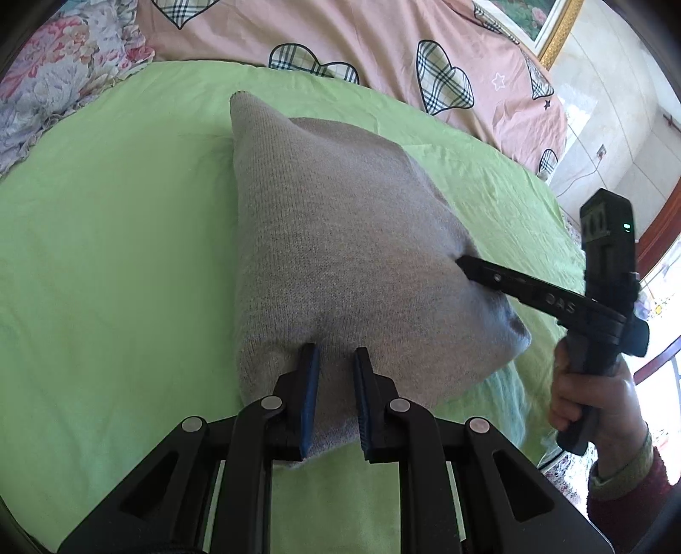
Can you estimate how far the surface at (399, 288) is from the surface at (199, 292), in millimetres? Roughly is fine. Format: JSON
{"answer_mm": 117}
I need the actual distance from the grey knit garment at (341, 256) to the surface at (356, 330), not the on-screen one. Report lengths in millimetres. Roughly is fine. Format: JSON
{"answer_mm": 38}
